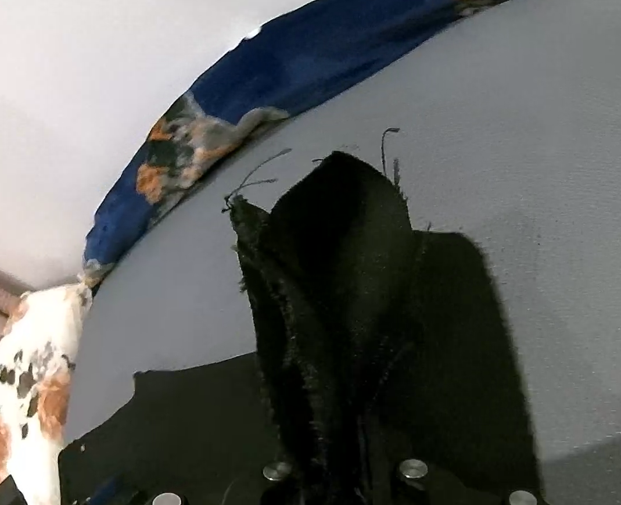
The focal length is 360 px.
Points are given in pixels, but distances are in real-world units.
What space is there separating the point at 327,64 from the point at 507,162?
26.7 cm

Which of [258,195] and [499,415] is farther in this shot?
[258,195]

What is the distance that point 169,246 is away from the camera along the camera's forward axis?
1.752 ft

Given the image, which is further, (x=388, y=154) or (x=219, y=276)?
(x=219, y=276)

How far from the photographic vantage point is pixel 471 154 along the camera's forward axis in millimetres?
237

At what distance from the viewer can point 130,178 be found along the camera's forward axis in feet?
1.834

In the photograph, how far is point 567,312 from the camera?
0.142m

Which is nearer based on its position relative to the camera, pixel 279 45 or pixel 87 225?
pixel 279 45

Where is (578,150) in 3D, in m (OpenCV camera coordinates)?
(0.168, -0.074, 0.179)

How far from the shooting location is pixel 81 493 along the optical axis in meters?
0.323

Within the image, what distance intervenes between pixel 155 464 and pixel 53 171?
2.204 ft

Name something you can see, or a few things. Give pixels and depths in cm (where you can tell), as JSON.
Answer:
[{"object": "pant leg", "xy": [336, 274]}, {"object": "mat", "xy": [603, 204], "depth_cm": 15.3}, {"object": "pants", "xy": [179, 425], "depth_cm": 28.8}]

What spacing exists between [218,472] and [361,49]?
450 millimetres

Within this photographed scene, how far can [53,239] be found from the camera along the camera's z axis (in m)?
0.798

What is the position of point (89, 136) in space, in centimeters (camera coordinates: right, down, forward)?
(-42.7, -24.0, 57.7)

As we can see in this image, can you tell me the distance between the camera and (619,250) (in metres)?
0.136

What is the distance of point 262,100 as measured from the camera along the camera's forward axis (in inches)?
16.85

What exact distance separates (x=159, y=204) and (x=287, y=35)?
1.163 feet
